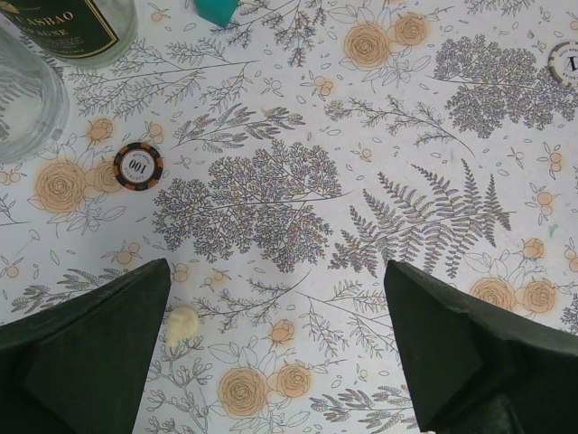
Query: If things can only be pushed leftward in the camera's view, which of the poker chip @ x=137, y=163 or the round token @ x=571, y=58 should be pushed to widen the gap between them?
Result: The poker chip.
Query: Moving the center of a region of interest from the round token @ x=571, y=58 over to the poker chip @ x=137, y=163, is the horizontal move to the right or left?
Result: Left.
